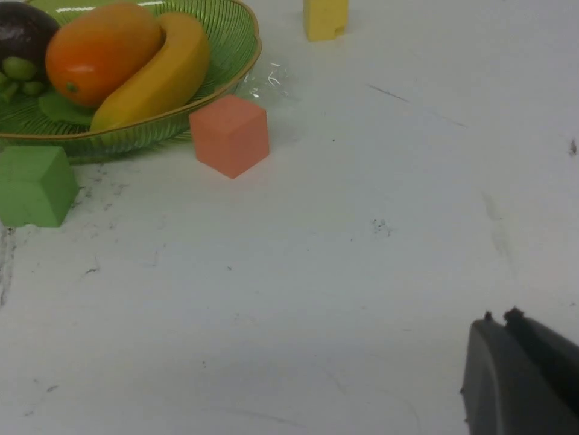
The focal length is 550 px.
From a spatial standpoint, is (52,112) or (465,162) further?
(52,112)

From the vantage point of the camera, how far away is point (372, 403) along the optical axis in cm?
23.4

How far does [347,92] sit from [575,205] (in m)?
0.187

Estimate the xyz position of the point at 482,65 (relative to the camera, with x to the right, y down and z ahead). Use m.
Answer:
(0.158, -0.124, 0.452)

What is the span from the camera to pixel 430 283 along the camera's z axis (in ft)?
0.930

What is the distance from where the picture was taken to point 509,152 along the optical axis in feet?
1.191

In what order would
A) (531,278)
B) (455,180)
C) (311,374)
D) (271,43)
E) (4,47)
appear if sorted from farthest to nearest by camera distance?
(271,43)
(4,47)
(455,180)
(531,278)
(311,374)

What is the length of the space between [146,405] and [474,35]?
1.375 ft

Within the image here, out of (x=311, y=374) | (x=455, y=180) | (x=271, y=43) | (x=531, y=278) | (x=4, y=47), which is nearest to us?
(x=311, y=374)

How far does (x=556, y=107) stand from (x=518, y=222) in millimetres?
135

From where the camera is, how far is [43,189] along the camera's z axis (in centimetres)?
31.1

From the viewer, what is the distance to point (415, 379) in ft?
0.794

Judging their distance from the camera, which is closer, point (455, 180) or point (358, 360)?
point (358, 360)

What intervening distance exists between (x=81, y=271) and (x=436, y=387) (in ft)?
0.638

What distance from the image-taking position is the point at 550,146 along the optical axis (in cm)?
36.5

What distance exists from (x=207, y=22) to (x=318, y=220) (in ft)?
0.775

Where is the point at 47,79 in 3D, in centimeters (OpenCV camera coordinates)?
(-18.8, -10.7, 43.0)

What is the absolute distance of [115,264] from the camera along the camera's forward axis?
0.304m

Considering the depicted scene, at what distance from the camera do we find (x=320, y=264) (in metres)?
0.297

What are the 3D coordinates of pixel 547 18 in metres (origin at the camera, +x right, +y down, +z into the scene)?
(0.239, -0.184, 0.511)

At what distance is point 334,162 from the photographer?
36.4 cm

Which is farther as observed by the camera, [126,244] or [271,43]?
[271,43]

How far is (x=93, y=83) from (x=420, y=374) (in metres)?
0.291
